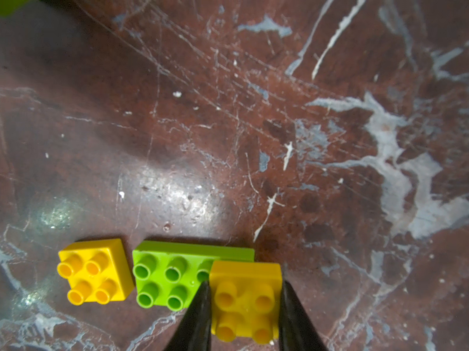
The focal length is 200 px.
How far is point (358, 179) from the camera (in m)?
0.093
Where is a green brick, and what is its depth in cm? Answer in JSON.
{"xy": [172, 266], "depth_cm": 9.8}
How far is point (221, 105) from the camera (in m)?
0.091
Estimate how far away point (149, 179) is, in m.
0.103
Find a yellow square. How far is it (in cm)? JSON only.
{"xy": [94, 267], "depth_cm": 10.4}
